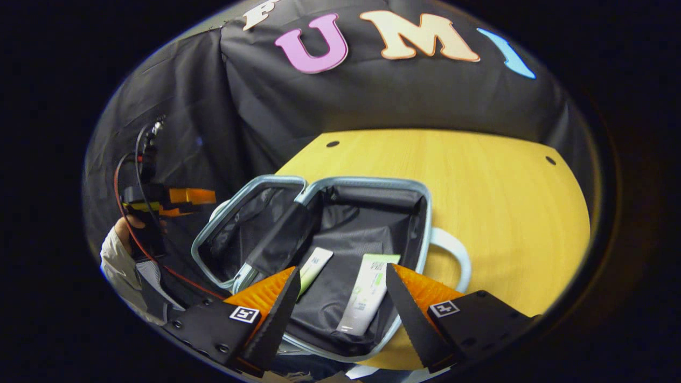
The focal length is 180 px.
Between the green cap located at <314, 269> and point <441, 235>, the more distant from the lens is the green cap located at <314, 269>.
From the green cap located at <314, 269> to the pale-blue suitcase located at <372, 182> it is 7.6 inches.
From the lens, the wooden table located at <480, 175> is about 12.1 inches away.
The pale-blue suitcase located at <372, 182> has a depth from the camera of 11.1 inches.
